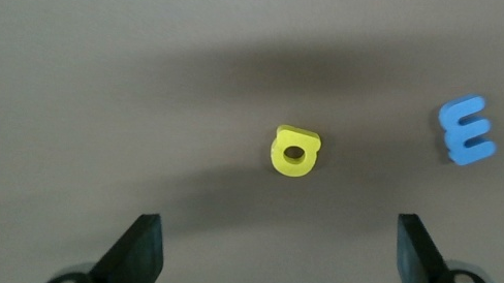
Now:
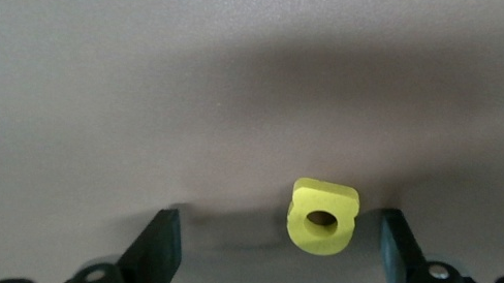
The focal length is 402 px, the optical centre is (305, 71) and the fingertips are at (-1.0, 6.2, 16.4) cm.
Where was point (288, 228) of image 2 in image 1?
[272, 157]
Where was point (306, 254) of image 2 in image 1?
[283, 176]
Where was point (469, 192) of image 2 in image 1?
[388, 141]
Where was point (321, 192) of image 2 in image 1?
[296, 134]
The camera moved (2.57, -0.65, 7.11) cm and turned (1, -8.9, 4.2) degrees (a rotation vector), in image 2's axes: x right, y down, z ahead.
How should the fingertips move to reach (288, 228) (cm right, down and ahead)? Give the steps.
Same point in image 1: (272, 157)
Lens distortion: small
Corrected for the turn = (272, 157) rotated by (-1, 8.9, -4.2) degrees = (341, 164)
Disparity in y = 164 - 228 = -64 px
Pixels from centre = 164 - 71 = 93 px
Depth = (focal length * move down - pixels from centre * move ahead) / disparity = (402 * (-0.65) - 93 * 7.11) / (-64) = (-261.3 - 661.23) / (-64) = -922.53 / (-64) = 14.4 cm
Right of the camera = (x - centre x) * depth / focal length = (288 - 305) * 14.4 / 402 = -0.6 cm
Down from the camera = (y - centre y) * depth / focal length = (228 - 71) * 14.4 / 402 = 5.6 cm
Offset = (right, down, depth) - fingertips = (-0.6, 5.6, 14.4) - (-1.0, 6.2, 16.4) = (0.4, -0.6, -2.0) cm
Between the fingers? yes
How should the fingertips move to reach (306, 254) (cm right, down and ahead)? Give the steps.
Same point in image 1: (283, 176)
Lens distortion: small
Corrected for the turn = (283, 176) rotated by (-1, 8.9, -4.2) degrees = (354, 183)
Disparity in y = 183 - 254 = -71 px
Pixels from centre = 183 - 71 = 112 px
Depth = (focal length * move down - pixels from centre * move ahead) / disparity = (402 * (-0.65) - 112 * 7.11) / (-71) = (-261.3 - 796.32) / (-71) = -1057.62 / (-71) = 14.9 cm
Right of the camera = (x - centre x) * depth / focal length = (306 - 305) * 14.9 / 402 = 0.0 cm
Down from the camera = (y - centre y) * depth / focal length = (254 - 71) * 14.9 / 402 = 6.8 cm
Offset = (right, down, depth) - fingertips = (0.0, 6.8, 14.9) - (-1.0, 6.2, 16.4) = (1.0, 0.6, -1.5) cm
Between the fingers? yes
